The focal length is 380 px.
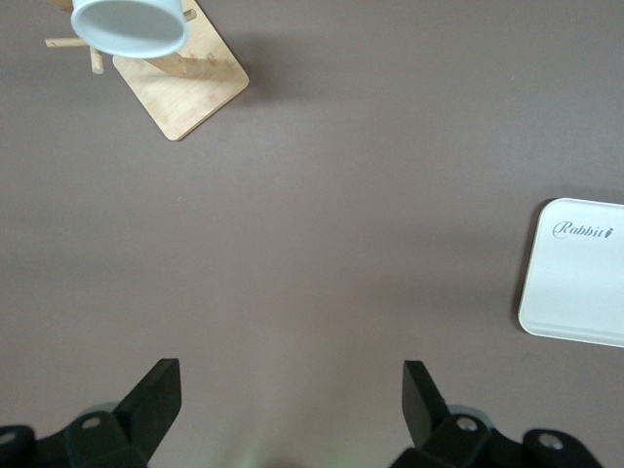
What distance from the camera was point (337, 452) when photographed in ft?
2.205

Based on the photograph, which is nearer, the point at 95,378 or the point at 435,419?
the point at 435,419

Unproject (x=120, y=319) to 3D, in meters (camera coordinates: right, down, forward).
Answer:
(-0.344, 0.143, 0.663)

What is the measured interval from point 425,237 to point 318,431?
39.0 centimetres

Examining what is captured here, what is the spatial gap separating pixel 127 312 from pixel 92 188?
22.0 cm

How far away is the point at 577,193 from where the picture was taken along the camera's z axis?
0.574m

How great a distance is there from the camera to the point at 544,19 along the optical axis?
540mm

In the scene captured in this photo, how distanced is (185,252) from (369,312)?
1.060 feet

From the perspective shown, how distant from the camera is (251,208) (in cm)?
61.5

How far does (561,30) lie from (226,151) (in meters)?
0.526

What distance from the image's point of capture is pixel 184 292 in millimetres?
647

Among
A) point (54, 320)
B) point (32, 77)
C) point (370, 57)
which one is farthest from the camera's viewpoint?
point (54, 320)

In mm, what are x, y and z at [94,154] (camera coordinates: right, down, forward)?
(-366, -138, 621)

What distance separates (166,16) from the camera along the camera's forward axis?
337 millimetres

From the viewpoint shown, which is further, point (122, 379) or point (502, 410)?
point (122, 379)

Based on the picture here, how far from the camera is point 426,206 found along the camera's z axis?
59.4 cm

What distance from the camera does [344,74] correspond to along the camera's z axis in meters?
0.573

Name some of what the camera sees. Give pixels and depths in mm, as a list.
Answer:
- tray (580, 278): 590 mm
- cup (130, 24): 333 mm
- rack (180, 93): 588 mm
